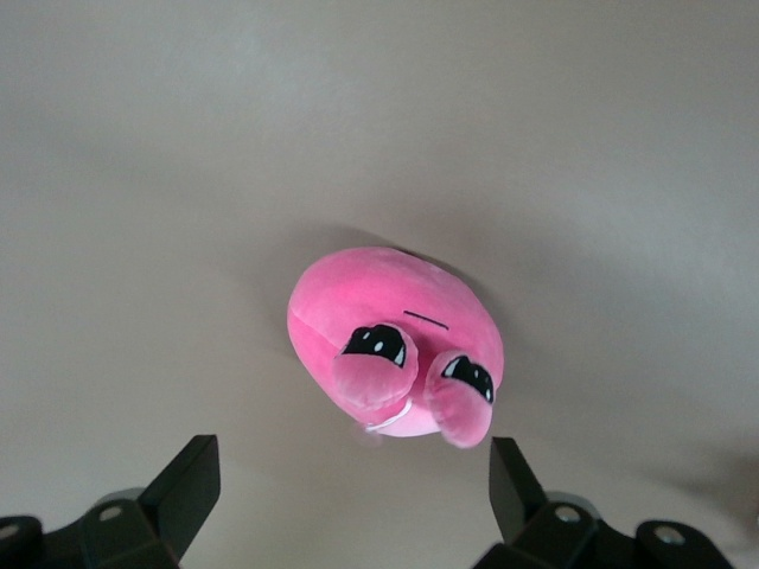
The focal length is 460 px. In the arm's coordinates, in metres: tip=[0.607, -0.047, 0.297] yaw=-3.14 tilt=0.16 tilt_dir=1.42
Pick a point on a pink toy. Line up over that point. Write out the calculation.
Pink toy: pixel (391, 334)
Going straight down, the gripper lands at: (372, 331)
Offset right in the image ~ 0.012 m
Offset up in the image ~ -0.002 m
Image right, in the arm's axes = (cos(yaw), sin(yaw)) = (cos(-3.14), sin(-3.14)) = (-1.000, -0.002)
Image up, in the arm's axes = (-sin(yaw), cos(yaw)) = (0.002, -1.000)
Move = offset right * image right + offset up * image up = 0.012 * (-1.000, -0.002) + (-0.002) * (0.002, -1.000) = (-0.012, 0.002) m
Target = tip + move = (0.607, -0.047) + (-0.012, 0.002) = (0.595, -0.045) m
Distance to move = sqrt((-0.012)**2 + 0.002**2) = 0.012 m
Lined up before the move (within 0.02 m)? 0.012 < 0.02, so yes
